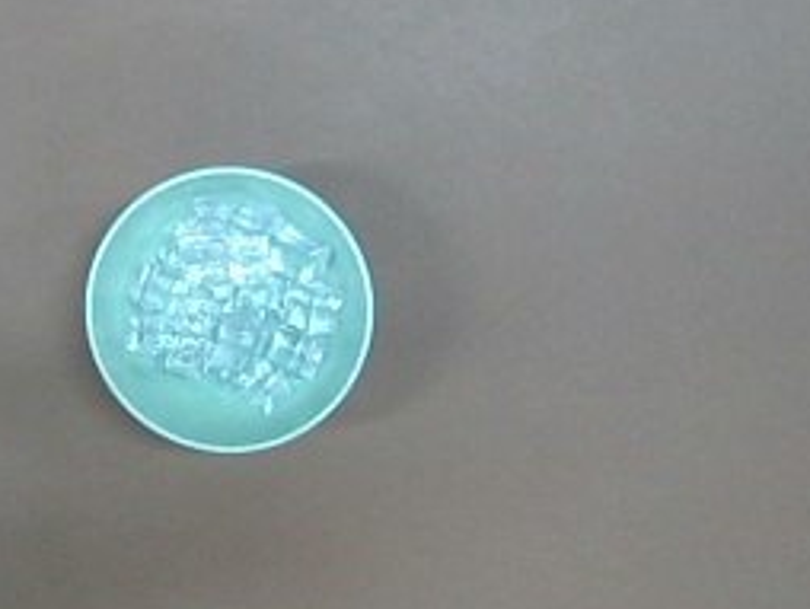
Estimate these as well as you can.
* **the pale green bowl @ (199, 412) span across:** 13.5 centimetres
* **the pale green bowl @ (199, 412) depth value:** 60.4 centimetres
